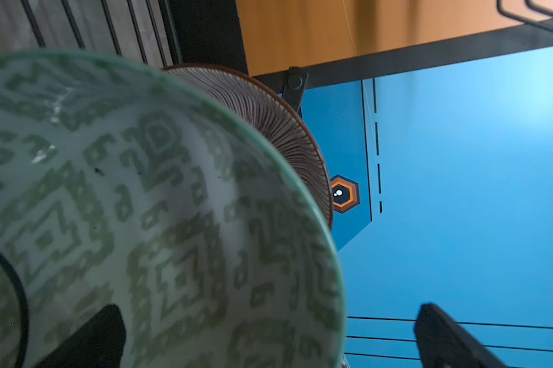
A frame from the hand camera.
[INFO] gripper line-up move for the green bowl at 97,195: 62 millimeters to the left and 28 millimeters up
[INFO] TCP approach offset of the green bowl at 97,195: 26 millimeters
